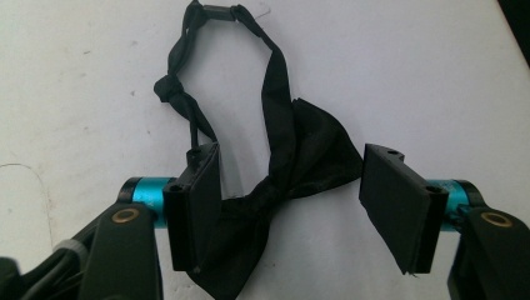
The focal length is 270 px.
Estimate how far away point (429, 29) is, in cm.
13.9
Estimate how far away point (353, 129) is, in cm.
13.8
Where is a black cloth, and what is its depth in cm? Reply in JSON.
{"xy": [315, 163], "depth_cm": 12.4}
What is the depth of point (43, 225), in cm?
15.7
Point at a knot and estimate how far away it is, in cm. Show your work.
Location: (168, 85)
Opposite edges: (158, 94), (179, 80)
Size in pixels = √((179 - 158)² + (94 - 80)²) = 25 px
True size ≈ 1.4 cm
Distance from the camera = focal length · true size / size in pixels = 270 · 1.4 / 25 = 15.1 cm
